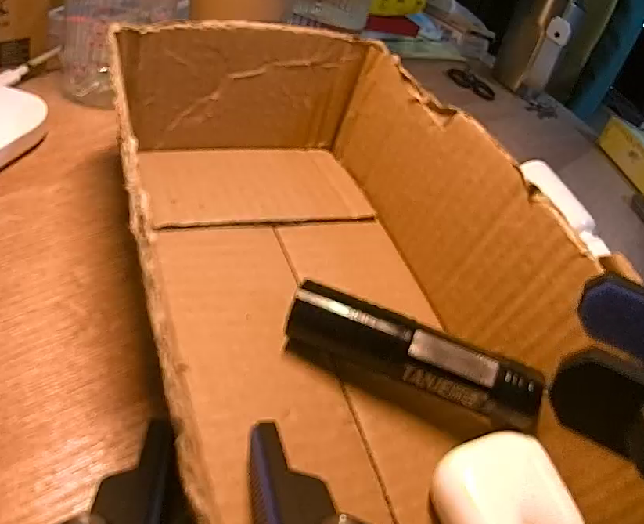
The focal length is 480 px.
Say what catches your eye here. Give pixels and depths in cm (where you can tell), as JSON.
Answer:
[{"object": "black flashlight", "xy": [413, 356], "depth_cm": 14.3}, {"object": "glass", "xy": [124, 8]}, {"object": "white earbud case", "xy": [507, 509], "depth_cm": 11.4}, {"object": "open cardboard box", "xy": [248, 77], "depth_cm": 20.7}]

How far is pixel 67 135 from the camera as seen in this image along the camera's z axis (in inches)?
8.03

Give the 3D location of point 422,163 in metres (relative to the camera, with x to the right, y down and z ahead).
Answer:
(0.044, -0.042, 0.199)

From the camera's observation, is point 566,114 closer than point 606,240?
No

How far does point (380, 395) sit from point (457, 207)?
0.078 m

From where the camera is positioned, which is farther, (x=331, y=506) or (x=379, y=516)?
(x=379, y=516)

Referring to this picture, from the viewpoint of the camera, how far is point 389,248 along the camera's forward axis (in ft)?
0.702

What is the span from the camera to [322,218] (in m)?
0.211

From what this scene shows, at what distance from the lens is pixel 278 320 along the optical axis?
165 millimetres

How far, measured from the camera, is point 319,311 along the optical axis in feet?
0.483

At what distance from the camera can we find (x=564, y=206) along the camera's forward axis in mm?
255

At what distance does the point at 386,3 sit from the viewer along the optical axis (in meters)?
0.448

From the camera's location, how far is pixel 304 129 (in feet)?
0.785

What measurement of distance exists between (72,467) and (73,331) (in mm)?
45

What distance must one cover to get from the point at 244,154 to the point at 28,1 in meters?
0.160

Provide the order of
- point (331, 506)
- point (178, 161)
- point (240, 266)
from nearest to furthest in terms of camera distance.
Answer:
point (331, 506), point (240, 266), point (178, 161)

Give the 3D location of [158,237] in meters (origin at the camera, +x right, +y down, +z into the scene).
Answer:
(-0.061, -0.010, 0.173)

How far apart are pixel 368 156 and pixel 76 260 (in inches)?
5.60
